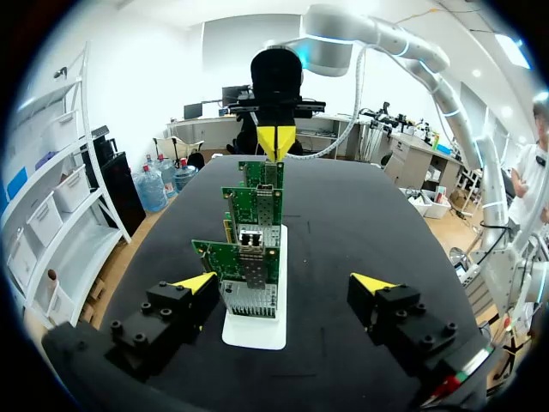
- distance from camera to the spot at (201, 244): 0.120 m.
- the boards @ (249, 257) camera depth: 0.109 m.
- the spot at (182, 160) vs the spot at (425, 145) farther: The spot at (425, 145).
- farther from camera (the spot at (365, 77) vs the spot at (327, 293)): The spot at (365, 77).
